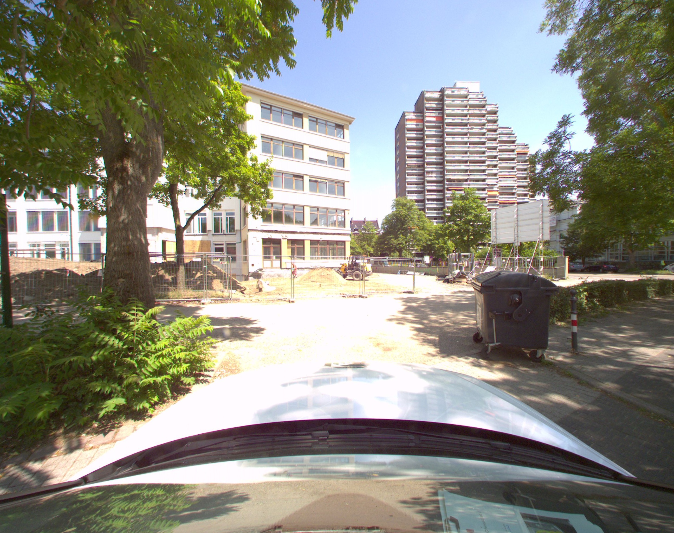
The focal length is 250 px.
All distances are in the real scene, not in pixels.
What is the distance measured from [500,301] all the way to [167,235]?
3719cm

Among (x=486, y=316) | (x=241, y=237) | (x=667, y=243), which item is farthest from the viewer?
(x=667, y=243)

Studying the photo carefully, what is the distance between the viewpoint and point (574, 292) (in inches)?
264

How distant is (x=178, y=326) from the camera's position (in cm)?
294

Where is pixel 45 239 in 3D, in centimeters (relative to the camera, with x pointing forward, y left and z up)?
(3330, 3911, 334)

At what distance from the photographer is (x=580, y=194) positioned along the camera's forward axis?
7.72 meters

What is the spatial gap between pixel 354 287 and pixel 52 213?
43102 millimetres

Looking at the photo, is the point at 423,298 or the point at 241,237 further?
the point at 241,237

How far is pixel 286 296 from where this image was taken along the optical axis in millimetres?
12688

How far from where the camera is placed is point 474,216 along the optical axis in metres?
32.0

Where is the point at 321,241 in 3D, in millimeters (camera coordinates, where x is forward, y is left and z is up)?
(32724, 2601, 3034)

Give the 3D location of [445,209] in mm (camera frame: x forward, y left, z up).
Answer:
(34375, -14091, 7460)

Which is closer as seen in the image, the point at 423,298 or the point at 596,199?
the point at 596,199

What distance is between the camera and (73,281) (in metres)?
11.2

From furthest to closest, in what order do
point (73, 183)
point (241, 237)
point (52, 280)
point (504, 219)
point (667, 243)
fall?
1. point (667, 243)
2. point (241, 237)
3. point (504, 219)
4. point (52, 280)
5. point (73, 183)

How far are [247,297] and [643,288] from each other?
52.4ft

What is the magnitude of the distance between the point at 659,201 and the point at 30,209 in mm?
57479

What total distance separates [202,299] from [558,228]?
6371 centimetres

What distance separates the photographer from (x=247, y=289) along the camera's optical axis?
1712cm

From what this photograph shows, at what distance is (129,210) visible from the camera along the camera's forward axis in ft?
10.9

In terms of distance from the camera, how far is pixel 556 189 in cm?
712

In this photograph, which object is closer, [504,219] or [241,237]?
[504,219]

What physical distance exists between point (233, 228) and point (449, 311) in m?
39.2
